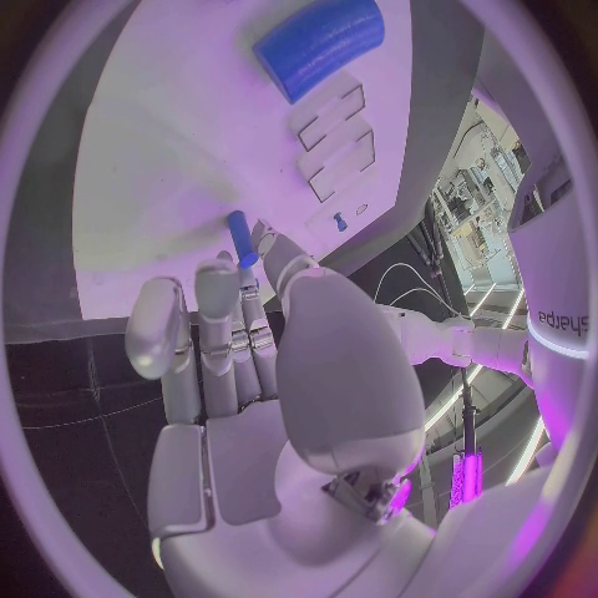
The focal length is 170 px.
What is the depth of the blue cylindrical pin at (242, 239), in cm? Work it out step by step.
Real size ≈ 4.4 cm
Edge pixels: (235, 212), (250, 266)
Size in the image = √((250 − 235)² + (266 − 212)²) = 56 px
Depth = focal length × real size ÷ size in the image = 170 × 4.4 ÷ 56 = 13.4 cm
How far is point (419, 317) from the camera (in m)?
0.335
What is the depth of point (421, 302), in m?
0.607
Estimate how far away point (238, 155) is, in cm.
10.0
